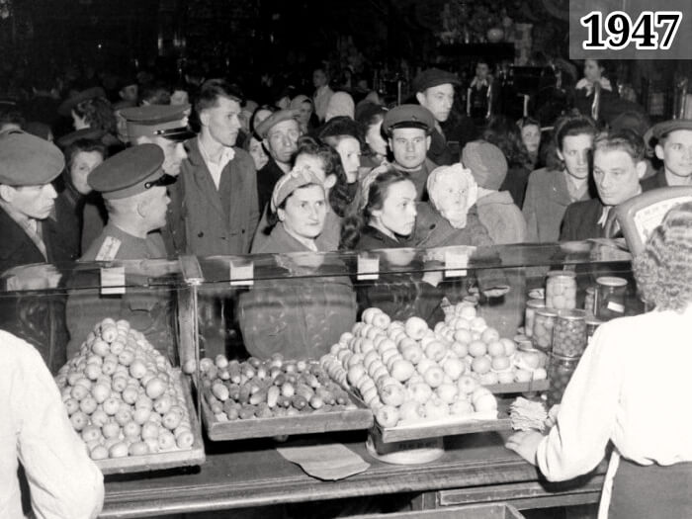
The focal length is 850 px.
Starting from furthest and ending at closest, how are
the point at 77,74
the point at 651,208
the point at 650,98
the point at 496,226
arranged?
1. the point at 77,74
2. the point at 650,98
3. the point at 496,226
4. the point at 651,208

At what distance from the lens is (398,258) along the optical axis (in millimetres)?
3273

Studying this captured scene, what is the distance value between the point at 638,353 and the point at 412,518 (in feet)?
2.86

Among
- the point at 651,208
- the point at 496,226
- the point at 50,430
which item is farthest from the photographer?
the point at 496,226

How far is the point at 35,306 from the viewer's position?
3150 millimetres

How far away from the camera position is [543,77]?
432 inches

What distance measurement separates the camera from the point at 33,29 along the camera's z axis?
13703mm

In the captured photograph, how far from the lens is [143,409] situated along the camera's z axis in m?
2.83

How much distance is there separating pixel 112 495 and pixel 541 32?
10.8 m

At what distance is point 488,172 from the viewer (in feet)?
15.2

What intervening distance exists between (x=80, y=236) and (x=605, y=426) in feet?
11.3

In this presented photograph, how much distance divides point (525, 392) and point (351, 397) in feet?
2.46

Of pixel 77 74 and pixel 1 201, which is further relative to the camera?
pixel 77 74

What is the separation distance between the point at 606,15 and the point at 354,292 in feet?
24.3

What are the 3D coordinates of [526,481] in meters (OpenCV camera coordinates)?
(0.62, 0.76, 2.89)

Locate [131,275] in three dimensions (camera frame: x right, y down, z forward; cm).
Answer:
(-75, 6, 298)

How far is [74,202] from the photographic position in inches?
195

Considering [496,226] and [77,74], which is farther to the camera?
[77,74]

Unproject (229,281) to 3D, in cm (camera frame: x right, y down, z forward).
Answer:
(-40, 8, 294)

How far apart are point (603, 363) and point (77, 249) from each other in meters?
3.38

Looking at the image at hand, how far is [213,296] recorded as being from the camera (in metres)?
3.41

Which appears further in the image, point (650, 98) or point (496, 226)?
point (650, 98)

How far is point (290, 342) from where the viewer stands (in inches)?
134
